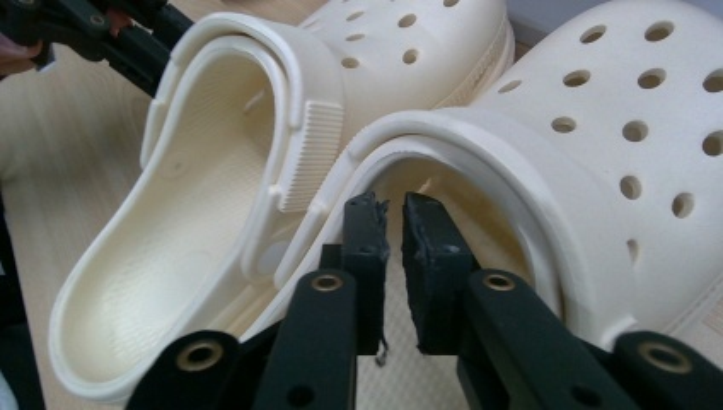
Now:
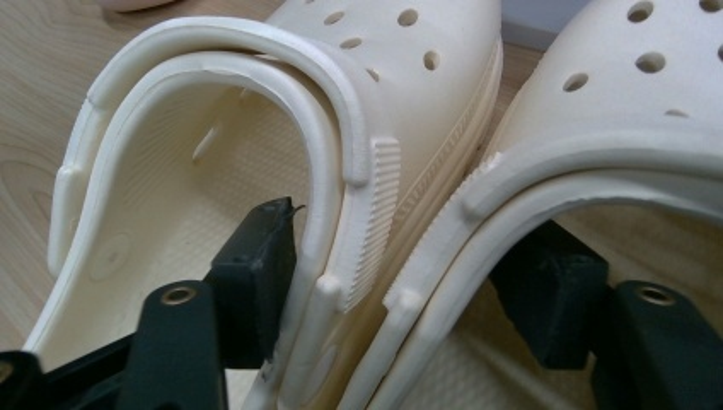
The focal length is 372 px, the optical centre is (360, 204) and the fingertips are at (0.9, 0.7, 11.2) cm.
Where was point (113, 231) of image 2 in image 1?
[179, 148]
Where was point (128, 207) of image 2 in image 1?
[191, 134]
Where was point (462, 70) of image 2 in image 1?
[438, 66]
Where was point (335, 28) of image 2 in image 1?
[350, 24]
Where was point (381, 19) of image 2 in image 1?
[386, 20]
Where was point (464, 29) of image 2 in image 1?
[449, 35]
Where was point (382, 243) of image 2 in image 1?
[323, 174]
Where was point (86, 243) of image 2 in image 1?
[161, 151]
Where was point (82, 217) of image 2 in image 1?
[162, 134]
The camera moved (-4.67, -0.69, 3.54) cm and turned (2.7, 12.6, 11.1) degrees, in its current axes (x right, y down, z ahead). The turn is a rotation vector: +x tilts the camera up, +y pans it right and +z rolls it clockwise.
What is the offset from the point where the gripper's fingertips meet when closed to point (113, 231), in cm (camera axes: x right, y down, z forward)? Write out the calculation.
In image 1: (179, 148)
Lens distortion: small
Corrected for the turn = (179, 148) rotated by (-2.7, -12.6, -11.1) degrees = (58, 208)
Parallax in x = 58 - 113 = -55 px
Pixels from centre = 58 - 360 = -302 px
Depth = (focal length · move right - pixels from centre · move ahead) / parallax = (372 · (-4.67) - (-302) · 3.54) / (-55) = (-1737.24 - (-1069.08)) / (-55) = -668.16 / (-55) = 12.1 cm
Right of the camera = (x - centre x) · depth / focal length = (113 - 360) · 12.1 / 372 = -8.0 cm
Down from the camera = (y - centre y) · depth / focal length = (231 - 204) · 12.1 / 372 = 0.9 cm
From the fingertips = (right, down, depth) - fingertips = (-8.0, 0.9, 12.1) - (0.9, 0.7, 11.2) = (-8.9, 0.2, 0.9) cm
Would the fingertips close on that exact spot? no
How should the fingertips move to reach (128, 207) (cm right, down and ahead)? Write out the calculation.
In image 1: (191, 134)
Lens distortion: small
Corrected for the turn = (191, 134) rotated by (-2.7, -12.6, -11.1) degrees = (71, 190)
Parallax in x = 71 - 128 = -57 px
Pixels from centre = 71 - 360 = -289 px
Depth = (focal length · move right - pixels from centre · move ahead) / parallax = (372 · (-4.67) - (-289) · 3.54) / (-57) = (-1737.24 - (-1023.06)) / (-57) = -714.18 / (-57) = 12.5 cm
Right of the camera = (x - centre x) · depth / focal length = (128 - 360) · 12.5 / 372 = -7.8 cm
Down from the camera = (y - centre y) · depth / focal length = (207 - 204) · 12.5 / 372 = 0.1 cm
From the fingertips = (right, down, depth) - fingertips = (-7.8, 0.1, 12.5) - (0.9, 0.7, 11.2) = (-8.7, -0.6, 1.3) cm
Would the fingertips close on that exact spot? no
